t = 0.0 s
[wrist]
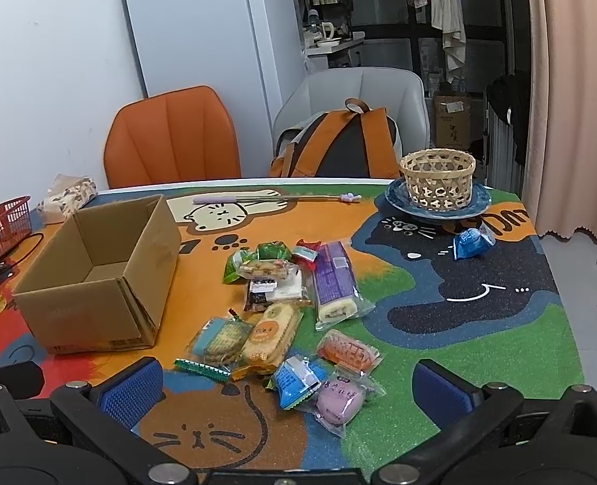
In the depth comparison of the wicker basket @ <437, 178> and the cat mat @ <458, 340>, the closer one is the cat mat.
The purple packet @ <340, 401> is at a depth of 0.296 m.
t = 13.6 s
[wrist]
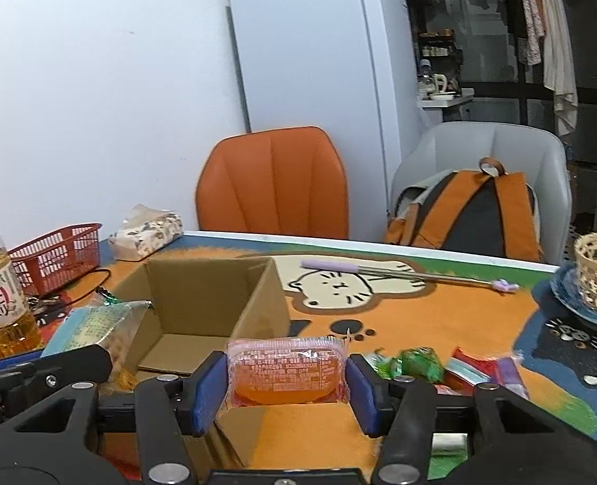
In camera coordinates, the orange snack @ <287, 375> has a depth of 0.121 m.
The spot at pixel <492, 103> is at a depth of 2.816 m.
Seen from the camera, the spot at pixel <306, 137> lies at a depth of 1.224 m.
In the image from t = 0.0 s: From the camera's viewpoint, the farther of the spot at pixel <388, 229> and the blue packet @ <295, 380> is the spot at pixel <388, 229>.
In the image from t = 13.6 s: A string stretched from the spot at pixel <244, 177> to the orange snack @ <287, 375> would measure 1.173 m.
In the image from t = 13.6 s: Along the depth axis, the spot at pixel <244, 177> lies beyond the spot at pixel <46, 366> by 1.140 m.
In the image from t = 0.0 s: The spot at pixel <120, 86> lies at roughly 1.287 m from the camera.
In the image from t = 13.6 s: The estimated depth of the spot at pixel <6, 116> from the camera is 0.676 m.
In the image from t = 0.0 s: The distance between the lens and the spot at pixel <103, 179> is 1.252 m.
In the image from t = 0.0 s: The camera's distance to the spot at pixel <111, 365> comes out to 0.390 m.
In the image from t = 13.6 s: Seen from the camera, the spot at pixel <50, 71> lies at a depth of 0.754 m.
